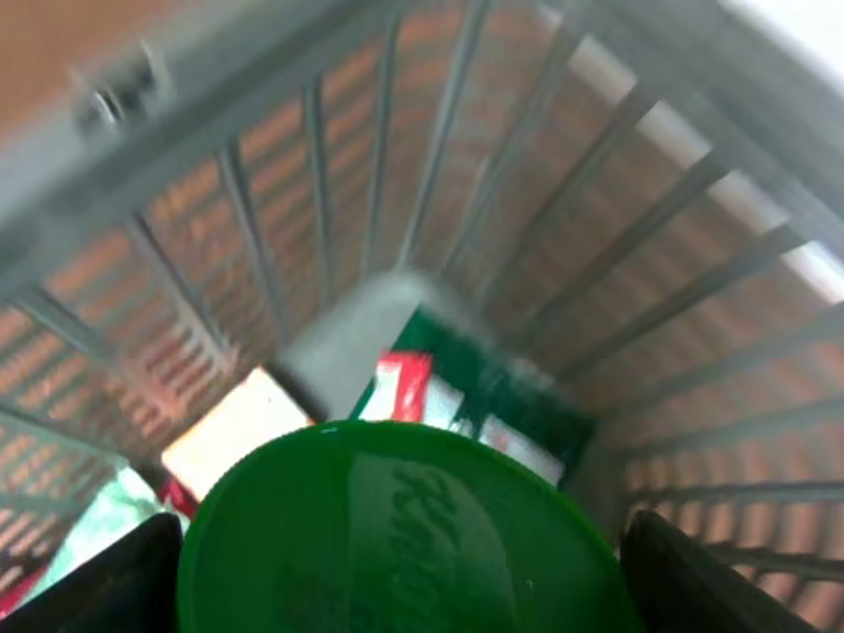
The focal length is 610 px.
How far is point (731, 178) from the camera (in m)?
0.213
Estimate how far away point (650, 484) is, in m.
0.354
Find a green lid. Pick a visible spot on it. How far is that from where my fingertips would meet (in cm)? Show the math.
Where the fingertips would meet: at (385, 551), depth: about 9.5 cm
Green lid: at (389, 553), depth: about 8.6 cm
Ahead = object depth - fingertip depth = 8.6 - 9.5 = -0.9 cm
Right of the fingertips: about 0.1 cm
Down from the fingertips: about -0.3 cm
Straight-line distance = sqrt(ahead^2 + right^2 + down^2) = sqrt((-0.9)^2 + 0.1^2 + (-0.3)^2) = 1.0 cm
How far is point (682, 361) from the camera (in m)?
0.289
